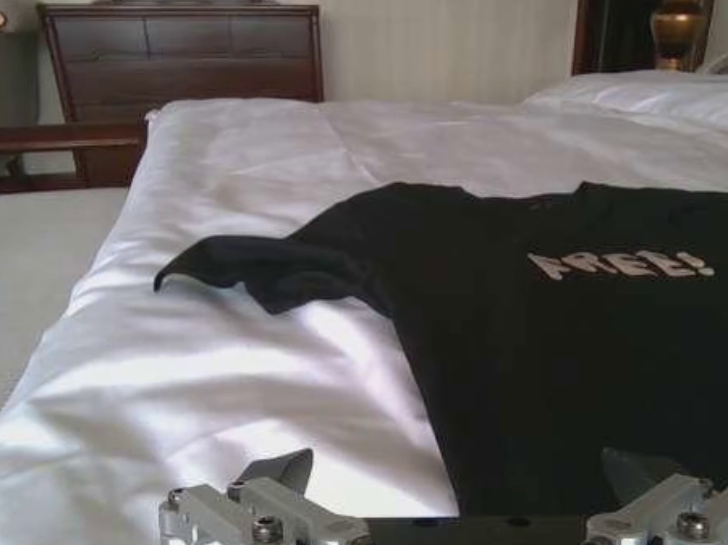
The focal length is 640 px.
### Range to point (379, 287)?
Around 471 millimetres.

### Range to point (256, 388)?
Around 374 millimetres.

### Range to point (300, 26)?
Around 3024 millimetres.

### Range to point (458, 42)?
Around 3646 millimetres.

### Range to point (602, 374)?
Around 370 millimetres.

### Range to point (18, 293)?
Around 980 millimetres.

